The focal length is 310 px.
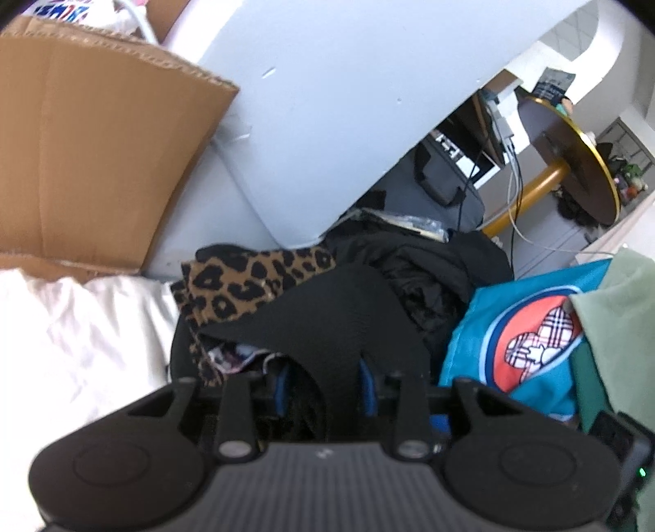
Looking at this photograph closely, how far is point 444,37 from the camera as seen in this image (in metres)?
0.176

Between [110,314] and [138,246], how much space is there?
0.065 m

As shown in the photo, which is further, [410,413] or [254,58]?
[254,58]

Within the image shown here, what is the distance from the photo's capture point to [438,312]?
0.356 meters

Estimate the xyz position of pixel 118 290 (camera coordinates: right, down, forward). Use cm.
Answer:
(-17.2, 0.7, 20.6)

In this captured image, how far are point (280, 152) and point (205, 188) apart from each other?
0.072 metres

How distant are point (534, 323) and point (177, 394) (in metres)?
0.333

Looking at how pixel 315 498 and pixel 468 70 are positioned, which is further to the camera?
pixel 468 70

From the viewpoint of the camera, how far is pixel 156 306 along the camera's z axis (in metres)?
0.223

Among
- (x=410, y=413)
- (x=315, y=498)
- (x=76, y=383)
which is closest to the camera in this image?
(x=315, y=498)

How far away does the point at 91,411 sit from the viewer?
146mm

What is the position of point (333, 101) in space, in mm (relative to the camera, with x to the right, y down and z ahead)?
(6, -145, 211)

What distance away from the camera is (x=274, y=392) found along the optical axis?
0.093m

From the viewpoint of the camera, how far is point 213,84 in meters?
0.125

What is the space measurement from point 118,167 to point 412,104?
0.244m

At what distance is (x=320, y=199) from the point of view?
302 millimetres

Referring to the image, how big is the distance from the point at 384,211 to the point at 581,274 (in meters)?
0.357

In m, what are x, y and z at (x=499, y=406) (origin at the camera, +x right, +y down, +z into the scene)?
(0.051, 0.037, 0.073)

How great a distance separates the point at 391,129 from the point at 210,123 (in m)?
0.171

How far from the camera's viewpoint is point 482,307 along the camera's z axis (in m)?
0.334

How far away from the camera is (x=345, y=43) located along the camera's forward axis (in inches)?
6.65

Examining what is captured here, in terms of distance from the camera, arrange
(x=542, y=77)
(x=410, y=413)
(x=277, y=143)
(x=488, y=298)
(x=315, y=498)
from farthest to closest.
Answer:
(x=542, y=77) > (x=488, y=298) > (x=277, y=143) > (x=410, y=413) > (x=315, y=498)

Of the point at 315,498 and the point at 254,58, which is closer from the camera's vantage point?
the point at 315,498
